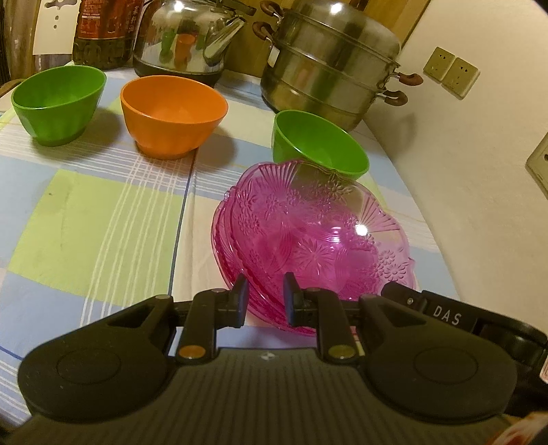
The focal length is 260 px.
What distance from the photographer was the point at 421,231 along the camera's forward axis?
43.5cm

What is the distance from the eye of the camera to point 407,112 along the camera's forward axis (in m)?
0.560

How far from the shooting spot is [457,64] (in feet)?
1.262

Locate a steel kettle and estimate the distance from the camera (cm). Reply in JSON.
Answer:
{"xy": [185, 37], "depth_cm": 39.9}

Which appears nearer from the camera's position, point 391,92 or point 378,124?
point 391,92

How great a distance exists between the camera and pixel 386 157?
59.5 centimetres

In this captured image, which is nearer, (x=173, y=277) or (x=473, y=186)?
(x=173, y=277)

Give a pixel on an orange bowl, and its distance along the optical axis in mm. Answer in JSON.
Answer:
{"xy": [171, 113], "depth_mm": 355}

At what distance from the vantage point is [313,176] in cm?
25.0

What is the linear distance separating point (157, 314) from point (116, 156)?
0.948 ft

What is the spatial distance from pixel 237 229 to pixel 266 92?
42.3 cm

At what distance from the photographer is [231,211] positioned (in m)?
0.199

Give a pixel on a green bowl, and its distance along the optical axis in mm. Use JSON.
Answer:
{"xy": [318, 147], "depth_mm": 403}

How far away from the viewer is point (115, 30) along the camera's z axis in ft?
1.169

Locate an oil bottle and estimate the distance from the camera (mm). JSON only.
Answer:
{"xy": [106, 30], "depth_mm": 342}

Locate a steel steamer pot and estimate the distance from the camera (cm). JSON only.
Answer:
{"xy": [328, 61], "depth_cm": 40.6}

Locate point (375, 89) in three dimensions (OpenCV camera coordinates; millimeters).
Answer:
(222, -262, 445)

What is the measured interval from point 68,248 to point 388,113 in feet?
2.540

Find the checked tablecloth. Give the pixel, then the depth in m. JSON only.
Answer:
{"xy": [102, 223], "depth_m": 0.226}

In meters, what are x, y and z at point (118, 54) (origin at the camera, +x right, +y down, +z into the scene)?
(-0.333, -0.363, 0.414)

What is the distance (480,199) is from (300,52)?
438 millimetres

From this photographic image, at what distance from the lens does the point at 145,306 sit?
3.23 inches

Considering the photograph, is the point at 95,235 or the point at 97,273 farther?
the point at 95,235
